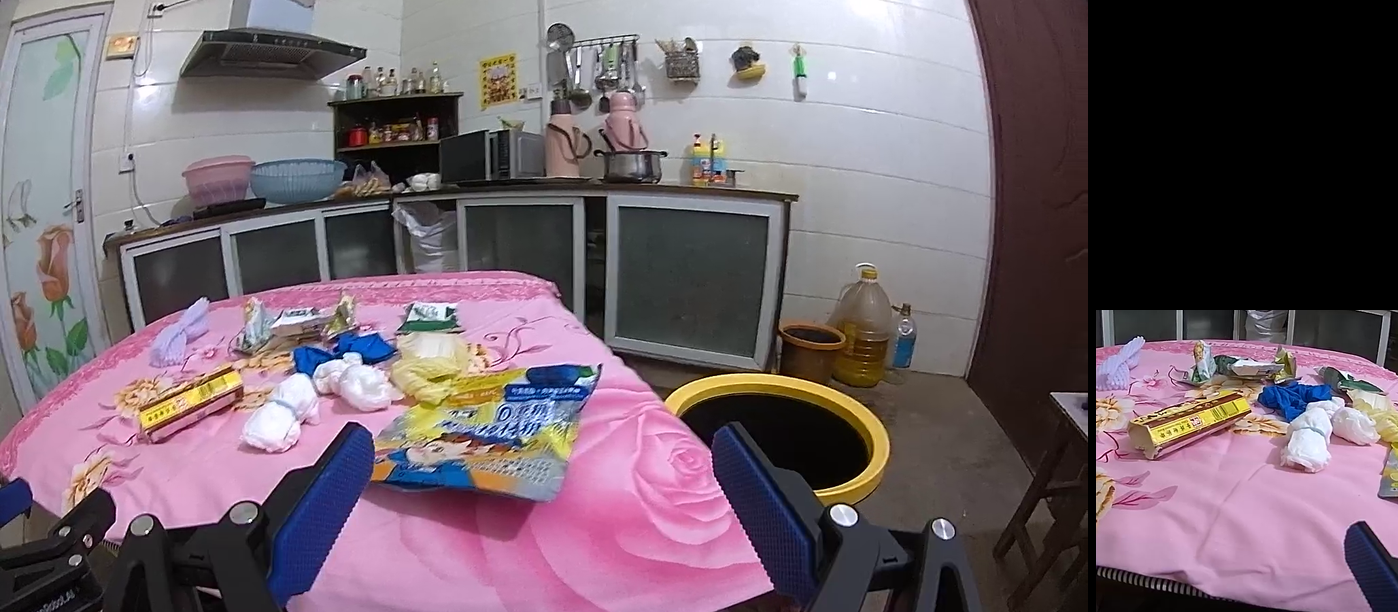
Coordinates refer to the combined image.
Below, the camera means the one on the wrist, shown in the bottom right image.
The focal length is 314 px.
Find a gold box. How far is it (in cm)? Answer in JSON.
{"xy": [1191, 423], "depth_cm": 29.9}
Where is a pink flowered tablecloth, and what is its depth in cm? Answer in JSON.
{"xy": [1219, 502], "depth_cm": 23.0}
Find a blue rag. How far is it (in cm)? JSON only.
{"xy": [1293, 398], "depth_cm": 42.0}
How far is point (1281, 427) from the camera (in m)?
0.371
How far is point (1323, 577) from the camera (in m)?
0.176
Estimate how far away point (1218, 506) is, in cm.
22.7
